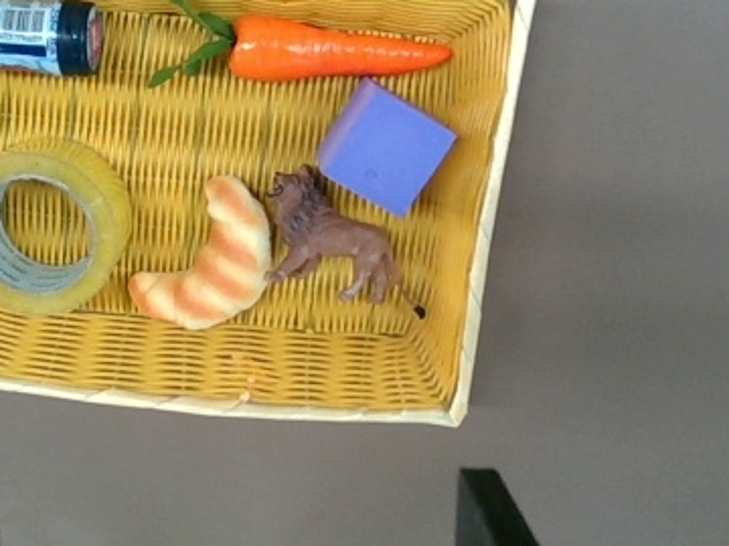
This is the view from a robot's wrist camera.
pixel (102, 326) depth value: 0.56 meters
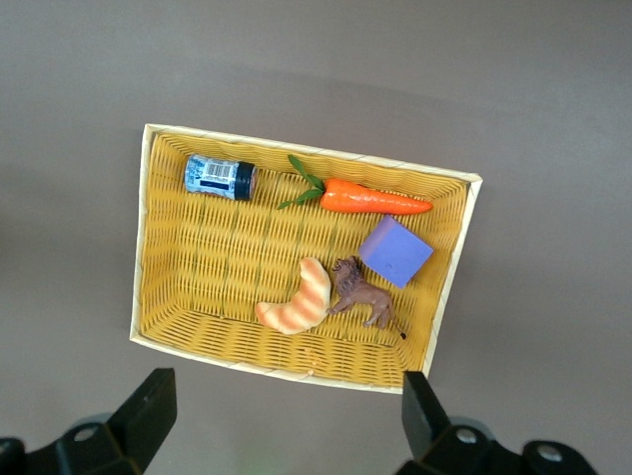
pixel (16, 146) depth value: 0.51 meters
